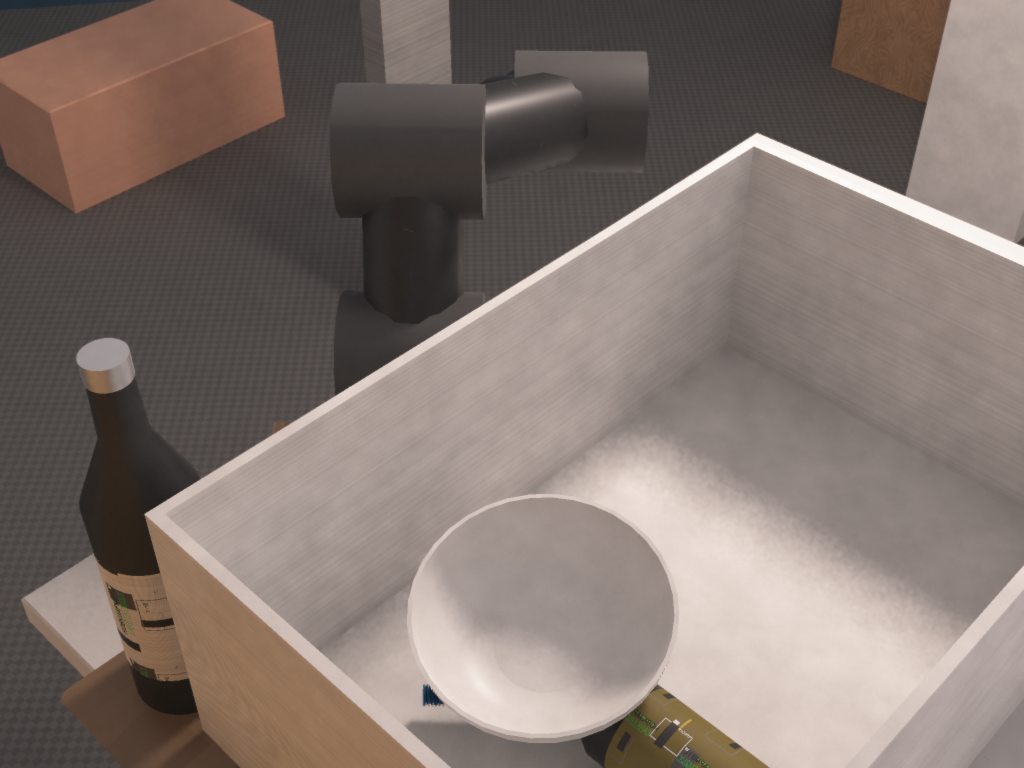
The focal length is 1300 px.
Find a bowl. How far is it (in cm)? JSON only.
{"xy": [543, 618], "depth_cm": 89.7}
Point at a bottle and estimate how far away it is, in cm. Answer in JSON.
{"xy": [121, 525], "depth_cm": 79.7}
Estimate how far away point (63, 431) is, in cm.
229.9
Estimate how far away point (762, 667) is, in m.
0.948
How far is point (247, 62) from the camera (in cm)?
296.8
